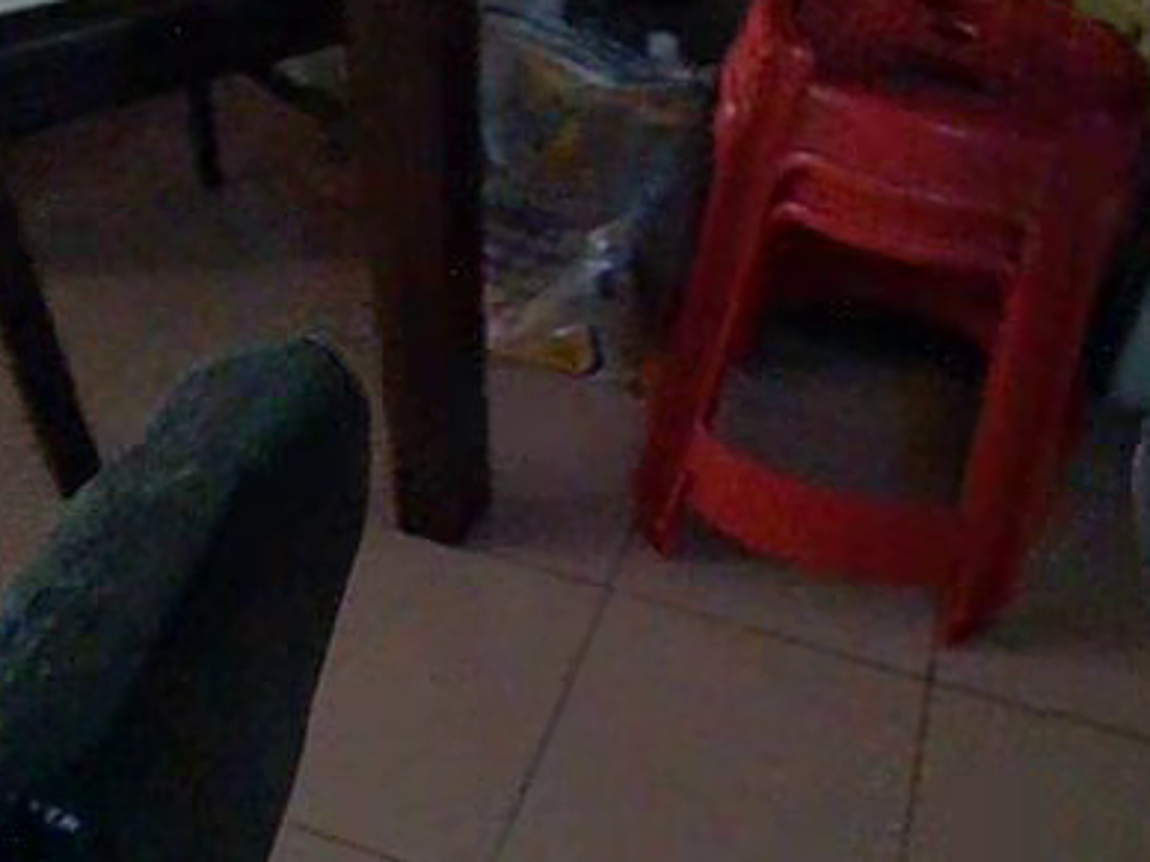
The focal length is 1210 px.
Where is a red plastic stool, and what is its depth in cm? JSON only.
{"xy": [926, 128], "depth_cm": 76.3}
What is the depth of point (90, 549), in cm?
6.9
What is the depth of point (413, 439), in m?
0.96
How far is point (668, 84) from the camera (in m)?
1.02
